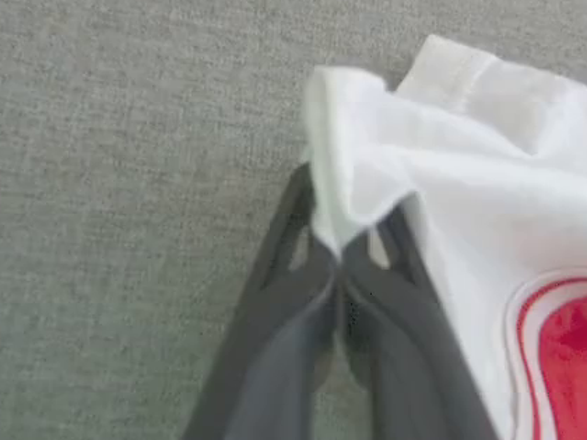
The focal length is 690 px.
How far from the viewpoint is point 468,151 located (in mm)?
150

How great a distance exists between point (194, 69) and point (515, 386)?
10.7 centimetres

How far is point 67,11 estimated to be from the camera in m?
0.166

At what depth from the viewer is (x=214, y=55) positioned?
175 millimetres

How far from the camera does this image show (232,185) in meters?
0.167

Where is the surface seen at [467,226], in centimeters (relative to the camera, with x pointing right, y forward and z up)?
(3.8, 15.2, -0.1)

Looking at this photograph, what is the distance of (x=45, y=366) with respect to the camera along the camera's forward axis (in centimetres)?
14.5

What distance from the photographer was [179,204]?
0.162 meters

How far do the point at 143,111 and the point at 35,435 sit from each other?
0.074 metres

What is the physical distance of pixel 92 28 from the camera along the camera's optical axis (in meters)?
0.167

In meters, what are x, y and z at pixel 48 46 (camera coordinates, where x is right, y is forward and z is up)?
(-0.059, 0.162, 0.042)

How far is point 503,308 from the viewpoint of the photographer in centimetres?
16.1

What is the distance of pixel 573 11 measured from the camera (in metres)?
0.220

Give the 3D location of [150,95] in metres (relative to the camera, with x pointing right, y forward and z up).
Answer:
(-0.035, 0.166, 0.031)
